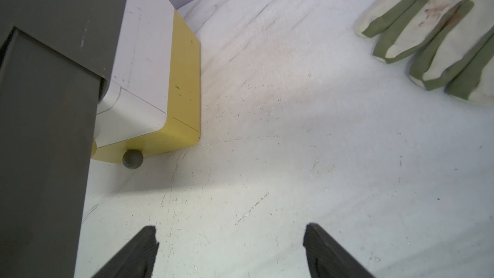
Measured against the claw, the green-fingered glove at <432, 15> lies right.
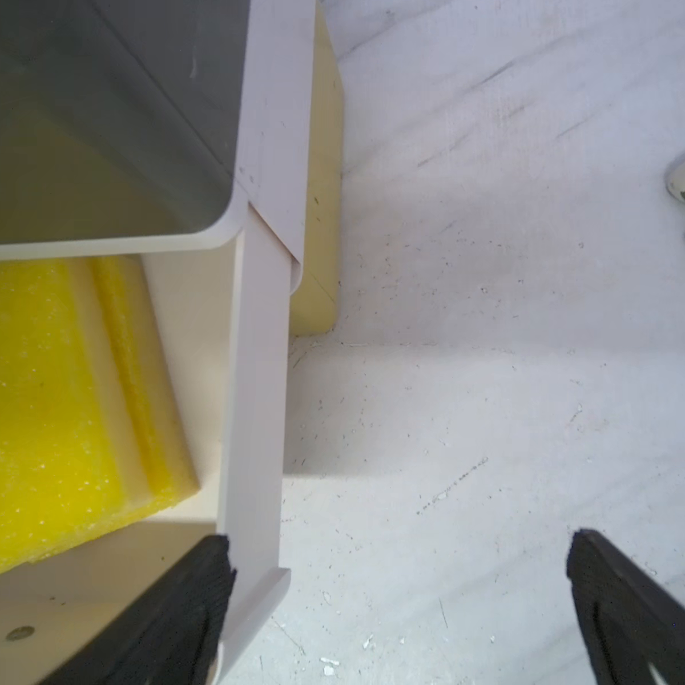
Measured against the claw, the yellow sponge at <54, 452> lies left.
